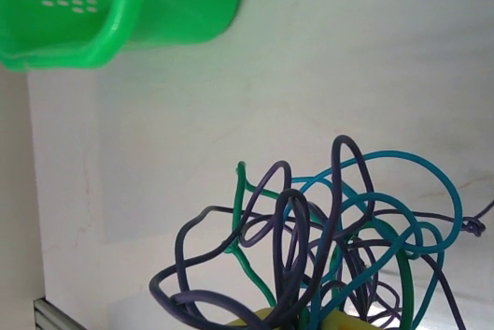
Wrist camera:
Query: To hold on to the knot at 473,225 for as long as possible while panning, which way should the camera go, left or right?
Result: Right.
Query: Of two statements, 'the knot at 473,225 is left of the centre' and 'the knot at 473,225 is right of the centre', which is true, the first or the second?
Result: The second.
